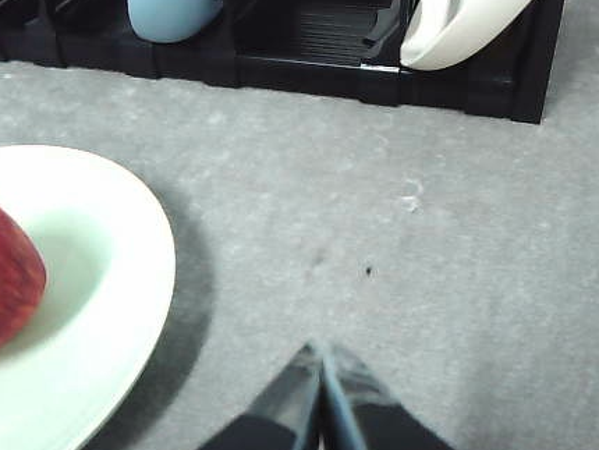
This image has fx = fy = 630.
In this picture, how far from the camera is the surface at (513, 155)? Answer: ~12.7 inches
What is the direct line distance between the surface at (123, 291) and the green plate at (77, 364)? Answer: ~1.5 inches
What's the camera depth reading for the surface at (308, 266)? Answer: ~11.6 inches
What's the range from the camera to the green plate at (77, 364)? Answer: ~10.7 inches
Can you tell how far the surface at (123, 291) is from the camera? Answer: ~11.5 inches
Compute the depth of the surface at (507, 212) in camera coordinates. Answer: ~11.8 inches
